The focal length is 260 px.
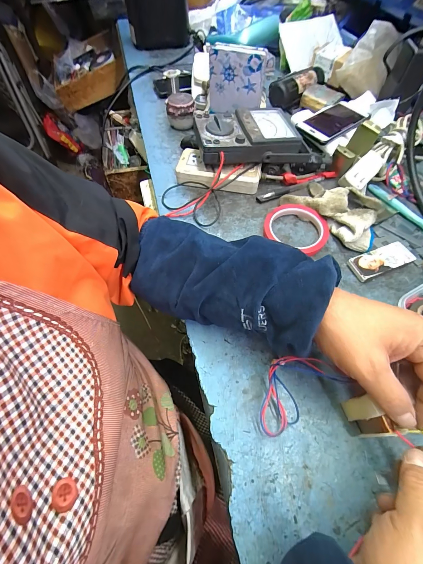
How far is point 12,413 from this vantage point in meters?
0.147

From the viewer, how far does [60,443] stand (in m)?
0.171

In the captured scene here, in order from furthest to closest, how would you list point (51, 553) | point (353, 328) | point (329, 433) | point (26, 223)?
point (329, 433) → point (353, 328) → point (26, 223) → point (51, 553)

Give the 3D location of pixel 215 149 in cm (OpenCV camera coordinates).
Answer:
(0.6, -21.3, 41.8)

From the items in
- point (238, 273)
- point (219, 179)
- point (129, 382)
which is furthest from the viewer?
point (219, 179)

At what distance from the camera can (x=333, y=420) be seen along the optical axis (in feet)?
0.918

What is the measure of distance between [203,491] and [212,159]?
0.500m

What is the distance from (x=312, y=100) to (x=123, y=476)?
30.30 inches

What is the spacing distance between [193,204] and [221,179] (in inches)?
2.70

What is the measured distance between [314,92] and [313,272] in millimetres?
592

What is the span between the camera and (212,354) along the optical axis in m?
0.317

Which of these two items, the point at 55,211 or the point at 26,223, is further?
the point at 55,211

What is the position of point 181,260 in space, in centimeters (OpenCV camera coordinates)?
(-3.3, -2.3, 28.5)

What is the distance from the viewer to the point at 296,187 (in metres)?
0.478

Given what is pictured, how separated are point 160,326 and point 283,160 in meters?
0.935

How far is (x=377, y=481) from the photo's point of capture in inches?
9.94

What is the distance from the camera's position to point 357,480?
25.4 cm

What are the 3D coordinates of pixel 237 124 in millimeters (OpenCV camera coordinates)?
(45, -273, 448)

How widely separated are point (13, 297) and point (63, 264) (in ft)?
0.168

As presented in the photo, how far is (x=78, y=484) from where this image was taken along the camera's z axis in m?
0.167

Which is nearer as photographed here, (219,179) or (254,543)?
(254,543)

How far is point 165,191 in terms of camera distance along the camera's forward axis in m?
0.471

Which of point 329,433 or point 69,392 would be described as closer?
point 69,392
